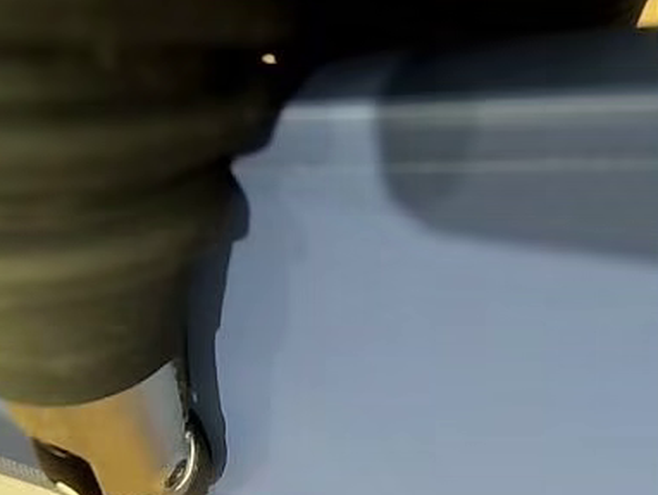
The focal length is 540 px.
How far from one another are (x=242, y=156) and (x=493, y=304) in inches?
1.48

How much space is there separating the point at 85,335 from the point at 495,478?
5.4 centimetres

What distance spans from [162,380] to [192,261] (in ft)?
0.06

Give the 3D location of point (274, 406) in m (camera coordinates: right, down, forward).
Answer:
(-0.008, 0.024, 0.080)

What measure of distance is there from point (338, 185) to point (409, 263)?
0.01 meters

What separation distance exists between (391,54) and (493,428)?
1.82 inches

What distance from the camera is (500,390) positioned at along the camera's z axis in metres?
0.07

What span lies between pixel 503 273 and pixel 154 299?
42 mm

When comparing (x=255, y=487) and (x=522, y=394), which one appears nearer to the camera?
(x=522, y=394)

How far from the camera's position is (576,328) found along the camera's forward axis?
0.200 feet

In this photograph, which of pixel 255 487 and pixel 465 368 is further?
pixel 255 487

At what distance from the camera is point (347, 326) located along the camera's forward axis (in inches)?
2.81

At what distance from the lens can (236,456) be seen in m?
0.09

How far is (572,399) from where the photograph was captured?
2.42 inches

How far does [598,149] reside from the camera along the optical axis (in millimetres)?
52

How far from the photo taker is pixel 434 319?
68 millimetres

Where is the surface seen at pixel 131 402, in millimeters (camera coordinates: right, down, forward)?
(-26, 21, 70)

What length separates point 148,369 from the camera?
2.72 inches

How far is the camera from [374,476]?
76 millimetres

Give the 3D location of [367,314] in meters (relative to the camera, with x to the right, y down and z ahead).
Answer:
(0.005, 0.009, 0.070)
